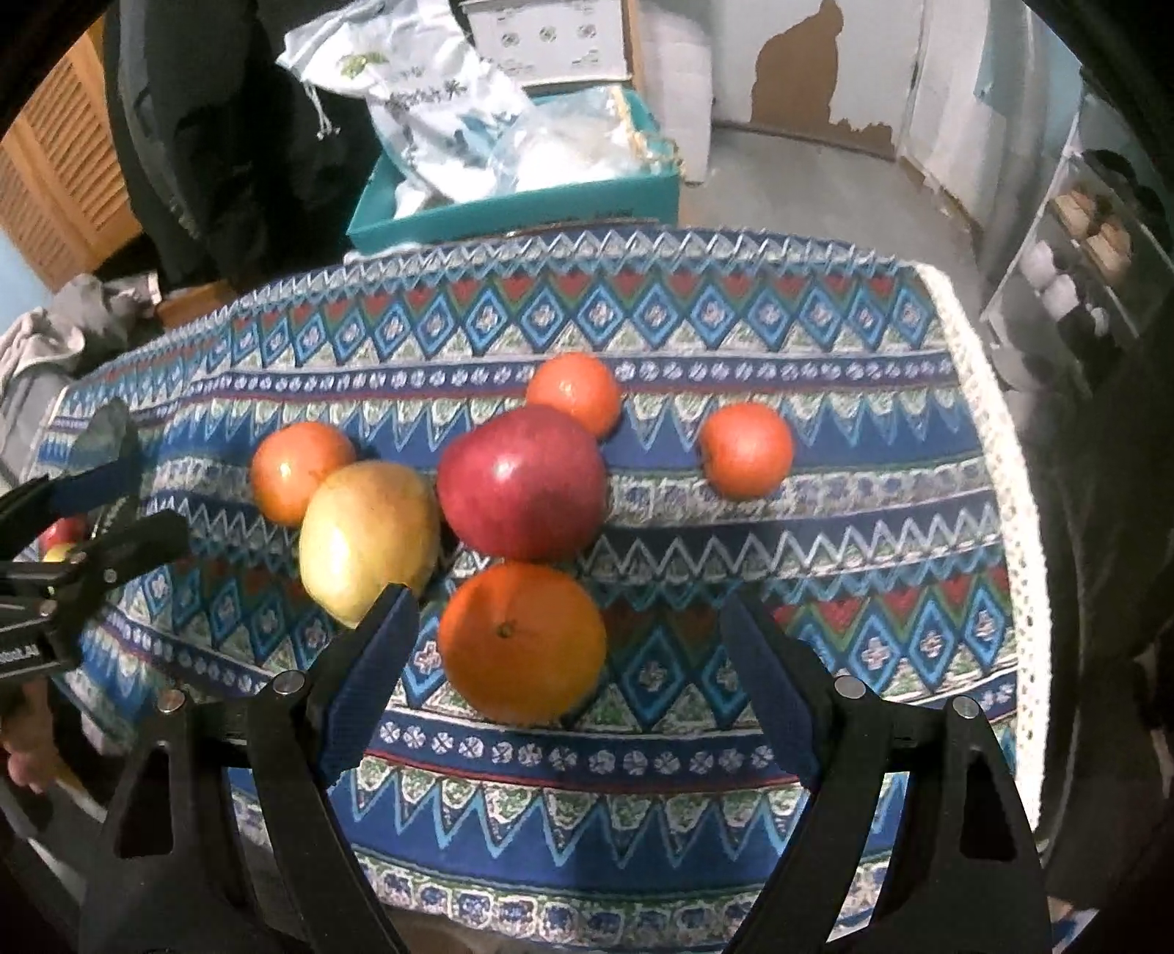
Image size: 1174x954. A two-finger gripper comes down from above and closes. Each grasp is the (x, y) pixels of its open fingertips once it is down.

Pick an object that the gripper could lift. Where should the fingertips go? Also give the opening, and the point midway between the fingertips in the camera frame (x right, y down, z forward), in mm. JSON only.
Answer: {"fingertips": [[677, 444], [805, 481]], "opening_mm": 68, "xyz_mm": [86, -6, 212]}

